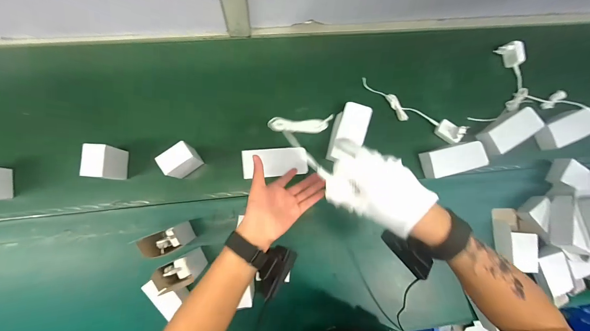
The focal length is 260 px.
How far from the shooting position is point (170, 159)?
0.54 metres

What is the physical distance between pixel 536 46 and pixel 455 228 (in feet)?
3.77

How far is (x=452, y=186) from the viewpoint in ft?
2.35

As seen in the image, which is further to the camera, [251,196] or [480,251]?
[251,196]

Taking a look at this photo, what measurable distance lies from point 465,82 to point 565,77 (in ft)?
1.51

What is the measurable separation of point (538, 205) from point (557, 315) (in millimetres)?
428

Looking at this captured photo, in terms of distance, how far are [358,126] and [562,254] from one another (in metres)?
0.56

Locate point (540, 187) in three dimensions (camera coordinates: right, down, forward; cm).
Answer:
(61.0, 5.5, 65.6)

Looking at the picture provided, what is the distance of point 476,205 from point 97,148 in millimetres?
871

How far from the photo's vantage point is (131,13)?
102.2cm

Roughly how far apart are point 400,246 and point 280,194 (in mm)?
185

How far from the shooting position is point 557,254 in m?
0.62

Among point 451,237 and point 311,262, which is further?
point 311,262

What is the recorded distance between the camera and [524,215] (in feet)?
2.12

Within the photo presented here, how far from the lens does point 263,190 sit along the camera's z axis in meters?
0.39

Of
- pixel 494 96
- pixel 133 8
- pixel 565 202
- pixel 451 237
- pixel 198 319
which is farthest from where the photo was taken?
pixel 133 8

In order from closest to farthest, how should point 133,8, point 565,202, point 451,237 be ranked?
point 451,237 < point 565,202 < point 133,8

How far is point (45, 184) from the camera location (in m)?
0.65

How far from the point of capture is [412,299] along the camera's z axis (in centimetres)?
78.4

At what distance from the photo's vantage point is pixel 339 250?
2.227 feet

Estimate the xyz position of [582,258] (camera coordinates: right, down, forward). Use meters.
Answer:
(0.656, 0.213, 0.602)

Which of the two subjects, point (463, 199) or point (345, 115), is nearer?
point (345, 115)

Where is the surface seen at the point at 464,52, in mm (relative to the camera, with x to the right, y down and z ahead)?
(443, -296, 689)
